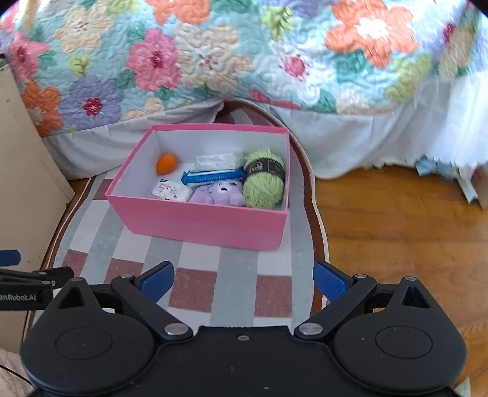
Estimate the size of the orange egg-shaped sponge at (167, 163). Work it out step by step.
Actual span ≈ 4.8 cm
Endpoints: (167, 152), (167, 174)
Apparent span = 174 - 152 = 22 px
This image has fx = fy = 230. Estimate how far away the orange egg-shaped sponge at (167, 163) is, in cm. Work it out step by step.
Distance from the camera = focal length · actual span / apparent span = 230 · 4.8 / 22 = 50.2 cm
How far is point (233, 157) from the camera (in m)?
0.426
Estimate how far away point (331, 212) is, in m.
0.425
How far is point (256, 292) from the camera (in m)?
0.334
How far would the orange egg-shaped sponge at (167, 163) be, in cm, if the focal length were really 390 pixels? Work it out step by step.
Distance from the camera = focal length · actual span / apparent span = 390 · 4.8 / 22 = 85.1 cm
